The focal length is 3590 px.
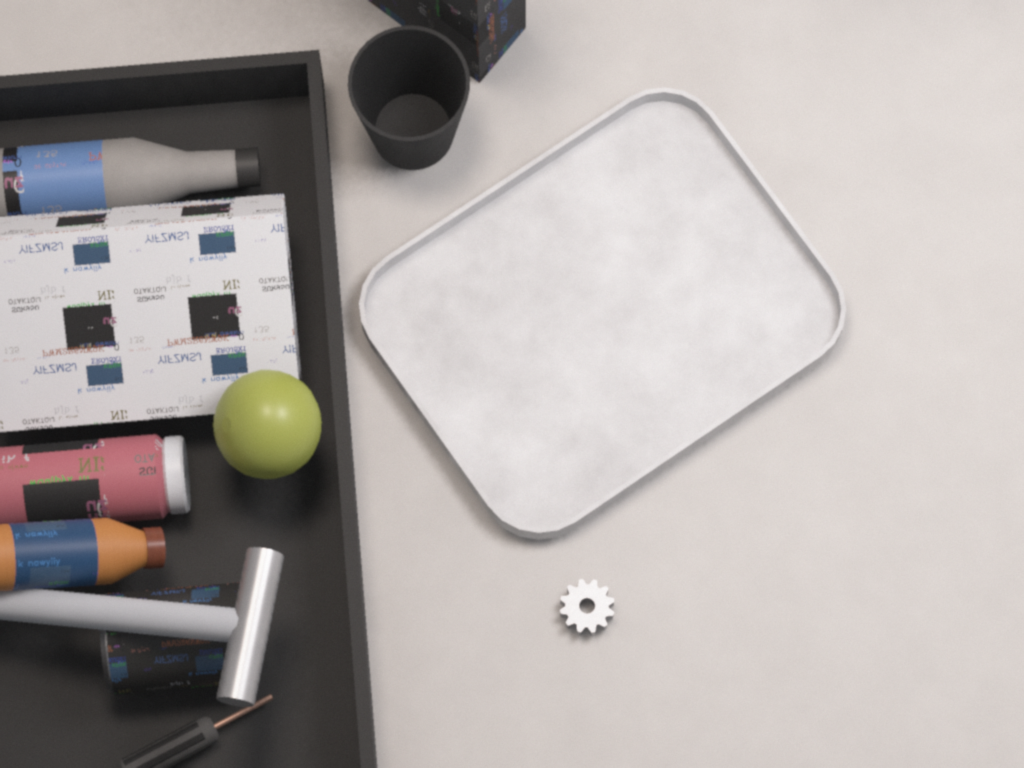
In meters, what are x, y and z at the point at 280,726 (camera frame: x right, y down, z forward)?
(-0.171, 0.252, 2.643)

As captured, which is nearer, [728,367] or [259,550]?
[259,550]

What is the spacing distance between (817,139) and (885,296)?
0.445 feet

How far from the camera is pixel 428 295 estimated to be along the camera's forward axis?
273.1 centimetres

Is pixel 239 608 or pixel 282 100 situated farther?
pixel 282 100

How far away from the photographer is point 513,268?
2.737 metres

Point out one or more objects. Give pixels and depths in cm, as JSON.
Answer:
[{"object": "hammer", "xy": [175, 619], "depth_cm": 254.7}, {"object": "gear", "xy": [583, 618], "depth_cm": 265.2}]

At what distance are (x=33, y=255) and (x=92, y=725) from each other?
0.349 m

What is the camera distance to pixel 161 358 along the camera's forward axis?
8.652 feet

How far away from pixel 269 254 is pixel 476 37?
233 mm

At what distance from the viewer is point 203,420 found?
2705 millimetres

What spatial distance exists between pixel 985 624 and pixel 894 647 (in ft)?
0.231

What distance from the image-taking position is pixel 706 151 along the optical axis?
2.761 m

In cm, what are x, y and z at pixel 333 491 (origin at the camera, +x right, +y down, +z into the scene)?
(-13.4, 8.1, 269.0)

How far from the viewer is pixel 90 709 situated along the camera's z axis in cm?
264.6

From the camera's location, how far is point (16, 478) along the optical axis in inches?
103.49

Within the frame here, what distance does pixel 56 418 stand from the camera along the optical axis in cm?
264.6
